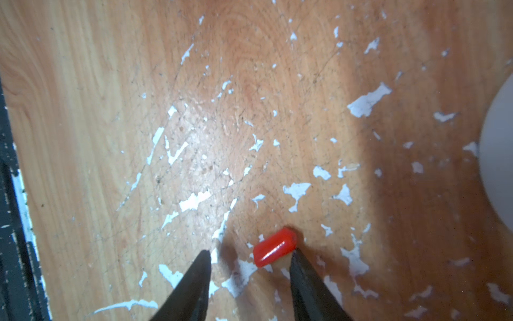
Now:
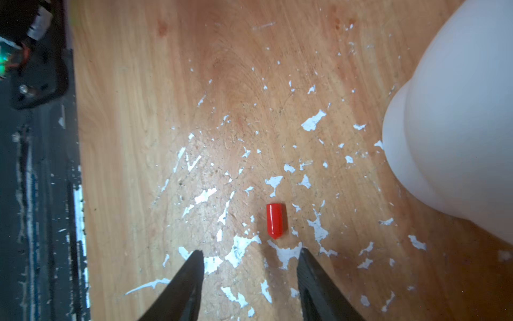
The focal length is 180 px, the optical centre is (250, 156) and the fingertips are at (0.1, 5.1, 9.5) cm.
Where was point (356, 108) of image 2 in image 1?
[444, 84]
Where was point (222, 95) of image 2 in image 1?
[221, 46]
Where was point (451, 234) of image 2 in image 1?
out of view
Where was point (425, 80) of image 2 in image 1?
out of view
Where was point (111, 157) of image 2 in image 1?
[56, 134]
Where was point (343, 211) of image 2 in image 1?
[396, 241]
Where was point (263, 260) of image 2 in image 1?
[273, 292]
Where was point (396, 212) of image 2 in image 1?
[477, 250]
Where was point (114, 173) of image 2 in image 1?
[62, 158]
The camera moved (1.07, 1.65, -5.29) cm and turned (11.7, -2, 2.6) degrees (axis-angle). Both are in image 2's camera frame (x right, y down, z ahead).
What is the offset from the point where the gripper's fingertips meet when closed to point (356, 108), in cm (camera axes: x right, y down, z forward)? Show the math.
Match in image 1: (444, 84)
Lens distortion: small
With the camera's turn undone = (444, 84) rotated by (-11.7, 2, -2.6) degrees = (442, 114)
Disparity in x = 442 − 356 = 86 px
Pixels from centre = 442 − 250 = 192 px
Depth = (focal length × move right − pixels from centre × move ahead) ÷ disparity = (180 × 1.07 − 192 × (-5.29)) ÷ 86 = (192.6 − (-1015.68)) ÷ 86 = 1208.28 ÷ 86 = 14.0 cm
Right of the camera ≈ 8.2 cm
Down from the camera ≈ -3.5 cm
From the fingertips = (right, down, depth) − fingertips = (8.2, -3.5, 14.0) − (0.1, 5.1, 9.5) = (8.1, -8.6, 4.5) cm
Would closing now pinch that exact spot? no
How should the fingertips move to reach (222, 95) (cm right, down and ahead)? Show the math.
Match in image 1: (221, 46)
Lens distortion: small
With the camera's turn undone = (221, 46) rotated by (-11.7, 2, -2.6) degrees = (226, 93)
Disparity in x = 226 − 222 = 4 px, too small to triangulate
Depth by eye ≈ 16.3 cm
Right of the camera ≈ -2.6 cm
Down from the camera ≈ -5.1 cm
From the fingertips = (right, down, depth) − fingertips = (-2.6, -5.1, 16.3) − (0.1, 5.1, 9.5) = (-2.7, -10.2, 6.8) cm
Would closing now pinch that exact spot? no
